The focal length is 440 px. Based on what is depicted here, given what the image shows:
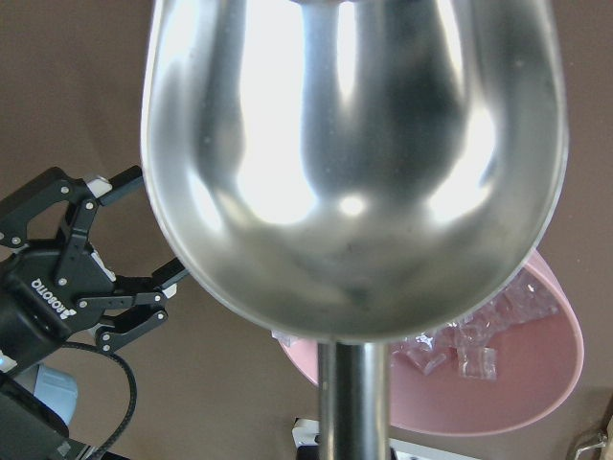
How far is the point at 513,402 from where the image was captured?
0.312 m

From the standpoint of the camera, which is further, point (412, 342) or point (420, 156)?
point (412, 342)

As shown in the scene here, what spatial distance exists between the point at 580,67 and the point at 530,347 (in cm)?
18.5

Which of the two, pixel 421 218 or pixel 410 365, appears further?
pixel 410 365

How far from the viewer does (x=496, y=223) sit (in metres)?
0.135

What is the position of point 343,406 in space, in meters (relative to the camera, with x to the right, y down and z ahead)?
(0.008, 0.040, 0.099)

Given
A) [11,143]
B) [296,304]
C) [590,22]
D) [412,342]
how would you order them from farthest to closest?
[11,143]
[412,342]
[590,22]
[296,304]

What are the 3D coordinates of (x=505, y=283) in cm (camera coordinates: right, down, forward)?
(5.8, 1.6, 13.0)

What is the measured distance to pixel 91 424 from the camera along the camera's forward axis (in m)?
0.799

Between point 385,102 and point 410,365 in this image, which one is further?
point 410,365

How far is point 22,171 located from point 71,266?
0.800 ft

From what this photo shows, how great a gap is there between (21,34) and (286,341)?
1.103 feet

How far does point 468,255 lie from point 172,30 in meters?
0.108

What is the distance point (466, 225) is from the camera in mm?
135

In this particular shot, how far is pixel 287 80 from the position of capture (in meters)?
0.135

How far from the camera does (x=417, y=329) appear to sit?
119mm

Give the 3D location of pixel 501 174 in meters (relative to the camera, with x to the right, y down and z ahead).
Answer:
(0.060, -0.017, 0.137)

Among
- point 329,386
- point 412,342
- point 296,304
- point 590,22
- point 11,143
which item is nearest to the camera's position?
point 329,386

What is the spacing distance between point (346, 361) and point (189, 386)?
586mm

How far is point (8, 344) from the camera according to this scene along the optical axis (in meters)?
0.284

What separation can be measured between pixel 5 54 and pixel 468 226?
1.419 ft

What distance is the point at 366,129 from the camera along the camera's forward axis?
137mm

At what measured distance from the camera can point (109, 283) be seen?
0.326 meters
